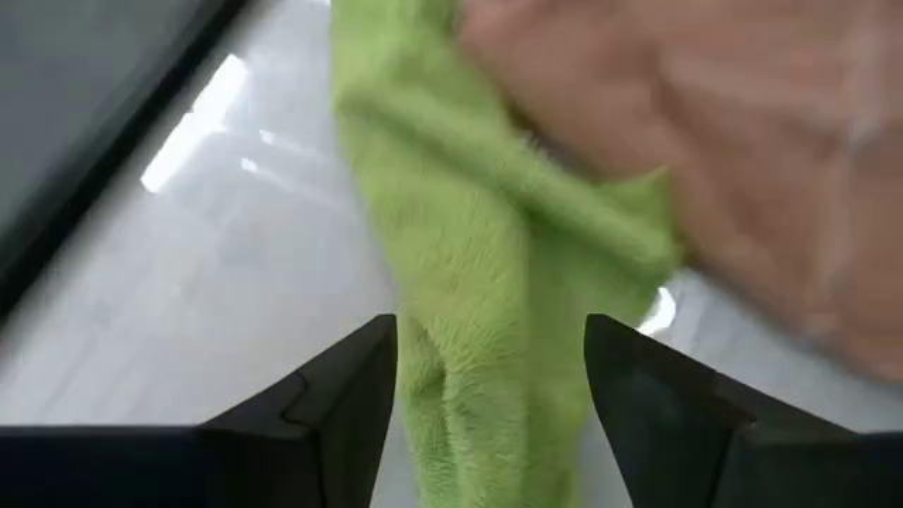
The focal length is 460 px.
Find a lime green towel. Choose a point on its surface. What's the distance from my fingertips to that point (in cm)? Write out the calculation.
Where the fingertips would meet: at (497, 338), depth ≈ 11.0 cm
Lime green towel: at (525, 249), depth ≈ 16.6 cm
Forward = object depth - fingertip depth = 16.6 - 11.0 = 5.6 cm
Right of the fingertips ≈ 1.5 cm
Down from the fingertips ≈ -2.3 cm
Straight-line distance = √(forward² + right² + down²) = √(5.6² + 1.5² + (-2.3)²) = 6.2 cm
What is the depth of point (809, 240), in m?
0.167
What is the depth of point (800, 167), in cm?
17.8
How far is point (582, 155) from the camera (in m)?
0.192
